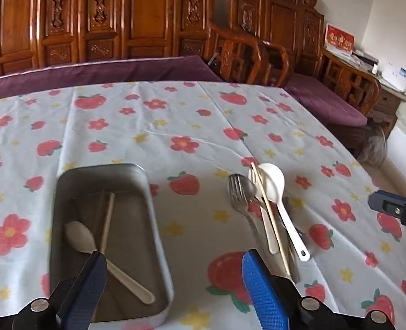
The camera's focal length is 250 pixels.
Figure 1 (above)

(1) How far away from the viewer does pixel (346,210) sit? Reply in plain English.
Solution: That's 42.5 centimeters.
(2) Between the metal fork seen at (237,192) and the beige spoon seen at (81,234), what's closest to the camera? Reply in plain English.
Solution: The beige spoon sits closer.
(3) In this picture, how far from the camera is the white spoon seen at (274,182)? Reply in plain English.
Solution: About 41.6 centimeters from the camera.
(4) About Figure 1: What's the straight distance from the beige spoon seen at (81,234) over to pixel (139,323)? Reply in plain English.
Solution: I get 13.7 centimeters.
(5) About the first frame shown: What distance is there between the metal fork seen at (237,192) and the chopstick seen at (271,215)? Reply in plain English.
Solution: Somewhere around 6.7 centimeters.
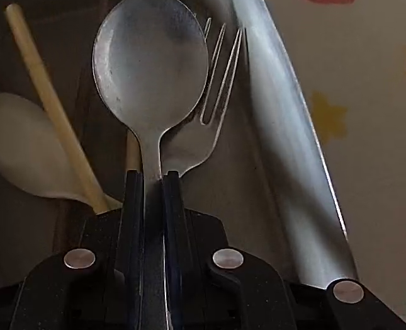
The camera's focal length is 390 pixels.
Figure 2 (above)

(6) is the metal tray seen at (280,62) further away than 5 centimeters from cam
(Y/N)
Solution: Y
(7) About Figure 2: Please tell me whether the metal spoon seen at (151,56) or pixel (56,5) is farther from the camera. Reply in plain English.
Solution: pixel (56,5)
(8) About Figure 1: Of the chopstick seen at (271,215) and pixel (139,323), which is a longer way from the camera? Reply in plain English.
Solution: The chopstick seen at (271,215) is farther.
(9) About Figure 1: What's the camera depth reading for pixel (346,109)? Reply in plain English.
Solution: Estimated at 114.3 centimeters.
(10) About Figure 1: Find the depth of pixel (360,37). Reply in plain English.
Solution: Looks like 159.1 centimeters.
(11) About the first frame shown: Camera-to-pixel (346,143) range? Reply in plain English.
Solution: Estimated at 121.3 centimeters.
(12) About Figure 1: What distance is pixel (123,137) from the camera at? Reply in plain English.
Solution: 47.0 centimeters or so.
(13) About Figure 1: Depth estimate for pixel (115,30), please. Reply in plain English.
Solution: Depth: 109.8 centimeters.
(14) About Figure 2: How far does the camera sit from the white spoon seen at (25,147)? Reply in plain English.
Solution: Approximately 13.0 centimeters.
